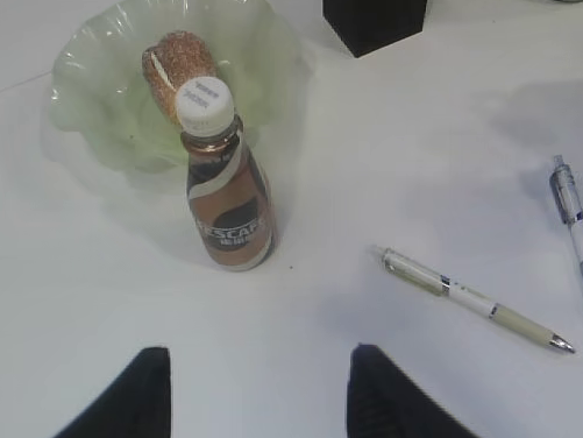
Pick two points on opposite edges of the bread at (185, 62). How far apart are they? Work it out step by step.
Actual size ≈ 6.2 cm
Edges: (153, 96), (204, 44)
Size in the image = √((204 − 153)² + (96 − 44)²) = 73 px
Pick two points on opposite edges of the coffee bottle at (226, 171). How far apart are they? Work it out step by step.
Actual size ≈ 4.7 cm
Edges: (188, 179), (259, 166)
Size in the image = √((259 − 188)² + (179 − 166)²) = 72 px
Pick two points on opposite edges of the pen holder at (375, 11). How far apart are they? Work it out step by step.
Actual size ≈ 9.6 cm
Edges: (324, 16), (424, 16)
Size in the image = 424 − 324 = 100 px
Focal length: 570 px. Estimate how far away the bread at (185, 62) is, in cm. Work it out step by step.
Distance from the camera = focal length × actual size ÷ size in the image = 570 × 6.2 ÷ 73 = 48.4 cm
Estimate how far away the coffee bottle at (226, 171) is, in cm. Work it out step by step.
Distance from the camera = focal length × actual size ÷ size in the image = 570 × 4.7 ÷ 72 = 37.2 cm
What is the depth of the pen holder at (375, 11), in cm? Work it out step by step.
Distance from the camera = focal length × actual size ÷ size in the image = 570 × 9.6 ÷ 100 = 54.7 cm
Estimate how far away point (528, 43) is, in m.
0.522
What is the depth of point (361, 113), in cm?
50.8
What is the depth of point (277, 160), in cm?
49.4
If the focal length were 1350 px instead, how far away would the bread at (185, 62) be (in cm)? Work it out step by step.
Distance from the camera = focal length × actual size ÷ size in the image = 1350 × 6.2 ÷ 73 = 114.7 cm
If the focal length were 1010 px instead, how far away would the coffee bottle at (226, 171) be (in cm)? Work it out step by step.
Distance from the camera = focal length × actual size ÷ size in the image = 1010 × 4.7 ÷ 72 = 65.9 cm
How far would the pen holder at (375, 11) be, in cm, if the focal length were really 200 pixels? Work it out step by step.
Distance from the camera = focal length × actual size ÷ size in the image = 200 × 9.6 ÷ 100 = 19.2 cm
